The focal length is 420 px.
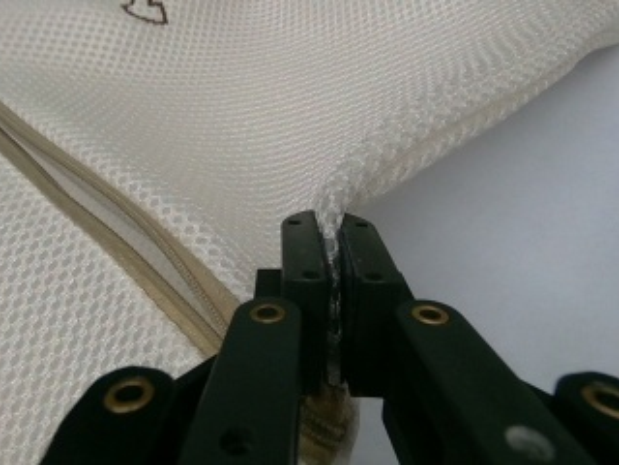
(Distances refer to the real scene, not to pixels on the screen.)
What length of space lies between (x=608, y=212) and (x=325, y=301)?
14.0cm

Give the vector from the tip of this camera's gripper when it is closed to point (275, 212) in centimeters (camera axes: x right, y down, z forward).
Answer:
(-1.6, -1.4, 4.7)

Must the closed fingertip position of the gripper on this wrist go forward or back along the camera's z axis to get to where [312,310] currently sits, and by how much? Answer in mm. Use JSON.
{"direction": "back", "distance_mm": 35}

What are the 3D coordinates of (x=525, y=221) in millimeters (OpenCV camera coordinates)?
(81, -4, 163)

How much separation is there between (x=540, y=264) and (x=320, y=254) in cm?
10.5

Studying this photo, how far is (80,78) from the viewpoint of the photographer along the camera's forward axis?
0.185 meters

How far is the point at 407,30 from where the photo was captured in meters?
0.204

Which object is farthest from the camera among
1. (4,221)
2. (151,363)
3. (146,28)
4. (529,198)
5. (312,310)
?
(146,28)

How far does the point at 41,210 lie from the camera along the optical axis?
0.134 meters

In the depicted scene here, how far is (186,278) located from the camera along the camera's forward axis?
108mm

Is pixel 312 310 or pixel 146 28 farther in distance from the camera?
pixel 146 28

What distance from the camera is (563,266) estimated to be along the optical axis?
0.153 meters

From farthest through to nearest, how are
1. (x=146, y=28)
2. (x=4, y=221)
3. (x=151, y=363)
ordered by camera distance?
(x=146, y=28), (x=4, y=221), (x=151, y=363)

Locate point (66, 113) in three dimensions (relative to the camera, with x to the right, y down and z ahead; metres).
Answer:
(-0.100, -0.049, 0.167)

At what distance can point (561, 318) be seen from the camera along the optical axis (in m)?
0.144

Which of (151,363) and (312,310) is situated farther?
(151,363)

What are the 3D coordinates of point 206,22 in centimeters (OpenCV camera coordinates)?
(-5.4, -11.0, 21.7)

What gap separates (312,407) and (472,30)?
180 millimetres

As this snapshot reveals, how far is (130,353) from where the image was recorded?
100 millimetres

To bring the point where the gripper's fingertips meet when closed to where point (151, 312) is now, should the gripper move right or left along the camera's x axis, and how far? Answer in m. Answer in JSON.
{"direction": "left", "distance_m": 0.043}

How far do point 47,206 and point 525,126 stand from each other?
191 millimetres

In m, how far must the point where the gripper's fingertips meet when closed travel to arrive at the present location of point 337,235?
0.015

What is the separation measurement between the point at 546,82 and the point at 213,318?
0.513 ft

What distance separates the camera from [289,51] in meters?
0.209

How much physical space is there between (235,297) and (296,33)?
16.5 centimetres

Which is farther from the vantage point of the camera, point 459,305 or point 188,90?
point 188,90

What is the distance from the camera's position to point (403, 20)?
0.208 m
